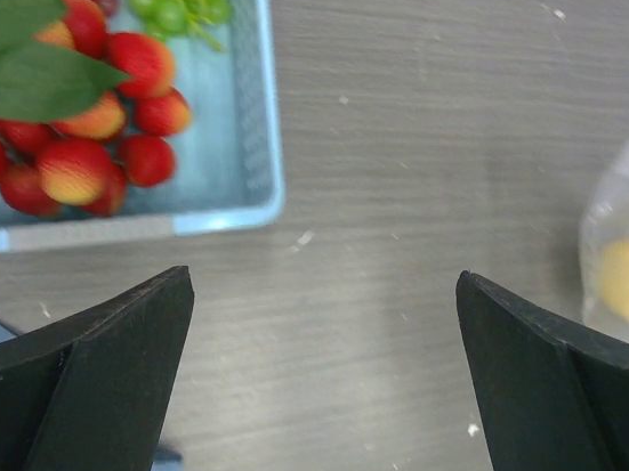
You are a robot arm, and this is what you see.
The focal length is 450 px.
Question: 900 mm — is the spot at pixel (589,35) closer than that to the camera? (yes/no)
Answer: Yes.

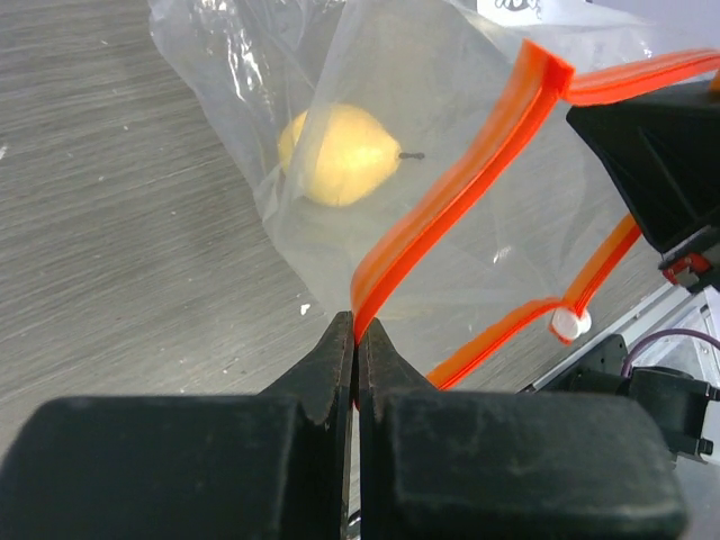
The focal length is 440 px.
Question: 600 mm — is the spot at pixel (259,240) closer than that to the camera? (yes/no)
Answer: Yes.

